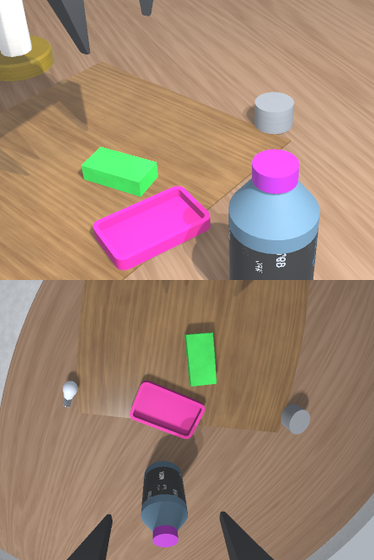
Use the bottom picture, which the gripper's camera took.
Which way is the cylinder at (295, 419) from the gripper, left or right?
Right
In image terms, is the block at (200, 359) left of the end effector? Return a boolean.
False
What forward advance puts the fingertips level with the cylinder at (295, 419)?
Roughly 164 mm
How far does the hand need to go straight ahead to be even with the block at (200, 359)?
Roughly 168 mm
